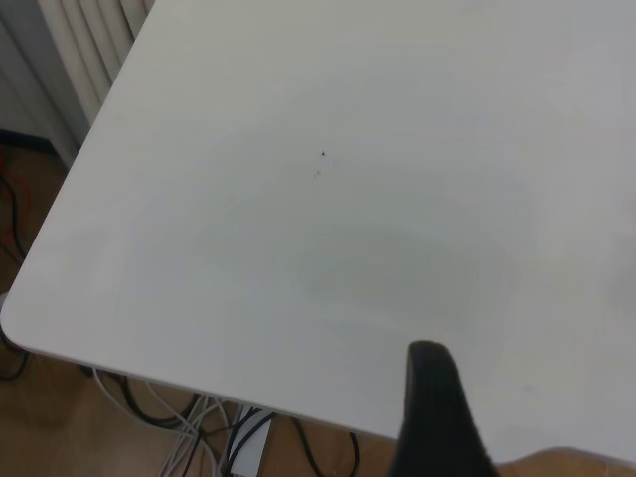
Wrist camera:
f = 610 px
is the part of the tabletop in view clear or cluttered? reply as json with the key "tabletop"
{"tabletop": "clear"}

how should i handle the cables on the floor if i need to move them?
untangle them gently, don't yank

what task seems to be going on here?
no clear task can be made out, the camera is just looking down at a white surface with a dark gripper part at the edge.

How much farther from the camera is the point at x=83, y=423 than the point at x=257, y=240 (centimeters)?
94.8 centimetres

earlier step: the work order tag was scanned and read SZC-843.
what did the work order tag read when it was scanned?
SZC-843

